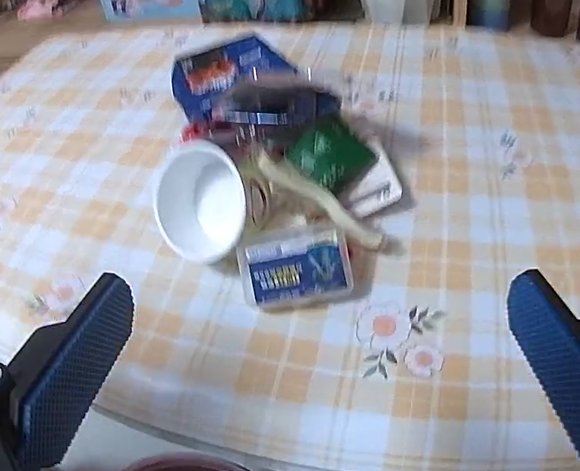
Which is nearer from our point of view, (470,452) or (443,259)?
(470,452)

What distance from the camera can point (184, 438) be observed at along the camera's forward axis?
0.307 meters

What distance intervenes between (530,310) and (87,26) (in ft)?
3.434

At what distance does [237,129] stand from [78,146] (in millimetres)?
244

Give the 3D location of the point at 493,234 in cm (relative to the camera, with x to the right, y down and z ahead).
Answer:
(17.0, 0.4, 36.7)

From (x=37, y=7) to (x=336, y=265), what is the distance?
1.166m

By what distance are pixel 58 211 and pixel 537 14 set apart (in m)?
0.745

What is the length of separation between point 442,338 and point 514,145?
0.777 feet

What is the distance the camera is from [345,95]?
527mm

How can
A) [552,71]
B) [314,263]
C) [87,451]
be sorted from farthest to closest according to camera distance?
[87,451] → [552,71] → [314,263]

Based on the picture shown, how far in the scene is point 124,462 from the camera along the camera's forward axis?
742 mm

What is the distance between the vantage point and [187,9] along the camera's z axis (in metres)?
0.804

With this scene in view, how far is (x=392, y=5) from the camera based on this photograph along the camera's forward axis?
0.641 metres

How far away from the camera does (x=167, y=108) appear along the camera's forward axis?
55.4 centimetres

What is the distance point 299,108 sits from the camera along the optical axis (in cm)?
40.9

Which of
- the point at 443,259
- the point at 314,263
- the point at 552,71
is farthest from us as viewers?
the point at 552,71

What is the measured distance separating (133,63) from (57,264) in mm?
383

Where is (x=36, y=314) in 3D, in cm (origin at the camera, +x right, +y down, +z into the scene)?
(-22.2, 7.8, 36.8)

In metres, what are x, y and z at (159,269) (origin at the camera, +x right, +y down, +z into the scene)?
(-0.111, 0.032, 0.390)

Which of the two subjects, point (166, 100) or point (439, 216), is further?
point (166, 100)

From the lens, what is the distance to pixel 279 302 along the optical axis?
332 mm

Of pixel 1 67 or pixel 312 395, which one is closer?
pixel 312 395

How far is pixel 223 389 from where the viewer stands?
31.4cm
